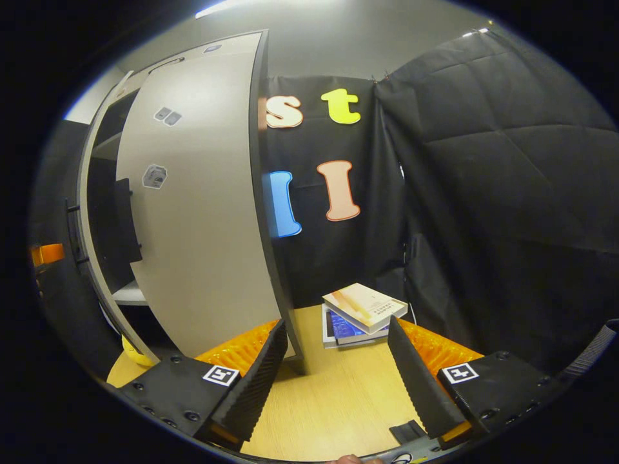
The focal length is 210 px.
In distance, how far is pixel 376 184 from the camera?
38.94 inches

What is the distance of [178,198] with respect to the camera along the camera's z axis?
27.4 centimetres

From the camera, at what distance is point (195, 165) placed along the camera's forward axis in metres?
0.277

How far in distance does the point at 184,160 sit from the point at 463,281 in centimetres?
98.2

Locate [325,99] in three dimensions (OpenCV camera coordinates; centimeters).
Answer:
(5.7, -81.8, 90.5)

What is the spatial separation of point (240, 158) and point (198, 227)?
14.1cm

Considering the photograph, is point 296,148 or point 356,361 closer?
point 356,361

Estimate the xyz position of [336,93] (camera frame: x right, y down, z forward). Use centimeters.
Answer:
(12.3, -89.4, 91.9)

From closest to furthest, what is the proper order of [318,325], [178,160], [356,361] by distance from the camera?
1. [178,160]
2. [356,361]
3. [318,325]

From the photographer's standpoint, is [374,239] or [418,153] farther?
[374,239]

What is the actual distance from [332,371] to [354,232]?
70.6cm

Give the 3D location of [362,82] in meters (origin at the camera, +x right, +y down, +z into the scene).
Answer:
(0.289, -1.077, 0.939)

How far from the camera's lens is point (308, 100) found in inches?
34.98

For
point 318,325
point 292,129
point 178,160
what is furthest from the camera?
point 292,129

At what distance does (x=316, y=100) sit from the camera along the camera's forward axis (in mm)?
897

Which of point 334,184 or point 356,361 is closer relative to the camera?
point 356,361

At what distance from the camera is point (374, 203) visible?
998mm

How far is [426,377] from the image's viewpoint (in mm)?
58

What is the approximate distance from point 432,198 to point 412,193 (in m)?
0.160

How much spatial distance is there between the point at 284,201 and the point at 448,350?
805 mm

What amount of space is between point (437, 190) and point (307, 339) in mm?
839

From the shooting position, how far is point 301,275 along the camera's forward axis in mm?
918

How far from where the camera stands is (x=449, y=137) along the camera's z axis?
1.855 ft
